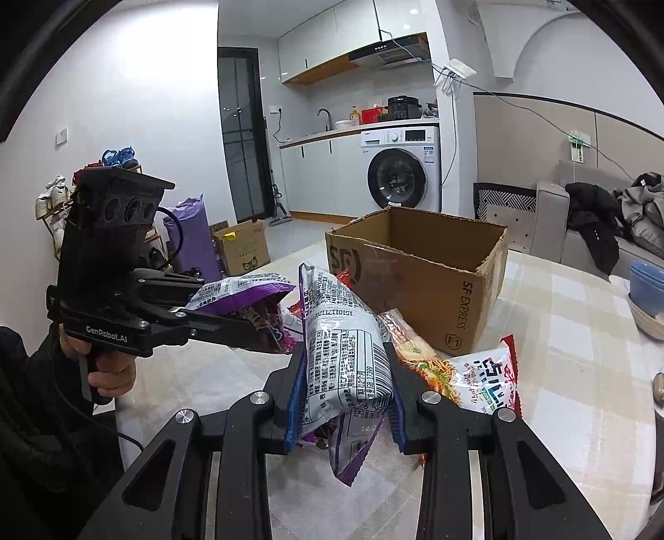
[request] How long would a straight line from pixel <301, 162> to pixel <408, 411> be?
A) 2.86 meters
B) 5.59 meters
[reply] A
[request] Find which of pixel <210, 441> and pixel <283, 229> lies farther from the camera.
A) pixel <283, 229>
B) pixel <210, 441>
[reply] A
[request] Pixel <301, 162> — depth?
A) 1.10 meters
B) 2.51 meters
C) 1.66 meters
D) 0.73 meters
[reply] B
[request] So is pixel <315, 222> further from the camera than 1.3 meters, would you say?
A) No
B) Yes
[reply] B
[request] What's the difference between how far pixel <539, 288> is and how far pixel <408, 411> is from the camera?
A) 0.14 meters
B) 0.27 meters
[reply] B
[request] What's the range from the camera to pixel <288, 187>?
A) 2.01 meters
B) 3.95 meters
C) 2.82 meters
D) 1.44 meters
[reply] C
